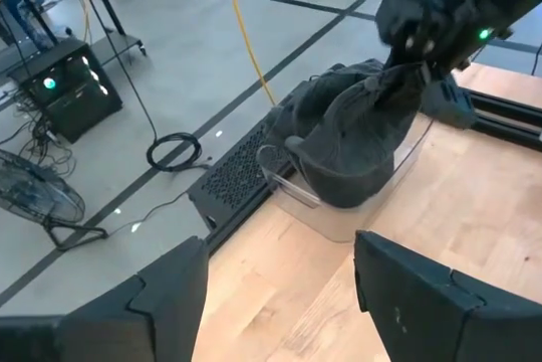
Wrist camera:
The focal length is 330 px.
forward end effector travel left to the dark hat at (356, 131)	30 centimeters
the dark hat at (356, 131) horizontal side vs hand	right
